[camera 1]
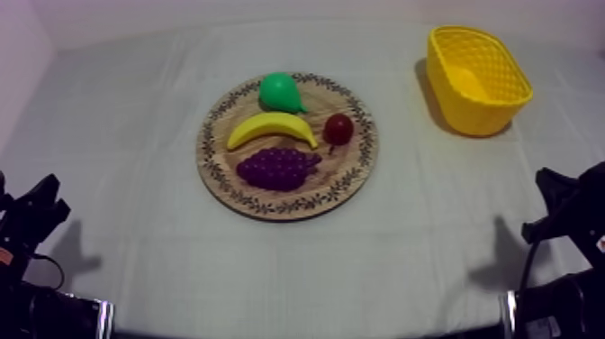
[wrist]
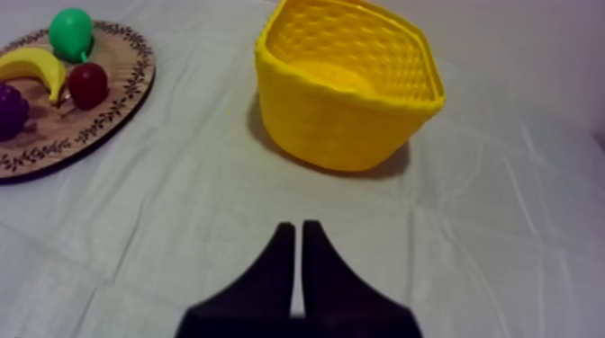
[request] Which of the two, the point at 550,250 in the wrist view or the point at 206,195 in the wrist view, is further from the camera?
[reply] point at 550,250 in the wrist view
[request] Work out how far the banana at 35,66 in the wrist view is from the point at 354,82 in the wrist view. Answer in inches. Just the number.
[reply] 16.6
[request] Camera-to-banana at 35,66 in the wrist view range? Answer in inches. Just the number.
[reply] 12.3
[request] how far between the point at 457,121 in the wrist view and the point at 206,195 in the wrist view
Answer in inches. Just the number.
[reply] 14.3
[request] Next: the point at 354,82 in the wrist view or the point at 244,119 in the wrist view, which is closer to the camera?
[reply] point at 244,119 in the wrist view
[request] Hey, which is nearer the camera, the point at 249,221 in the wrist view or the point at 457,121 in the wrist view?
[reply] point at 249,221 in the wrist view
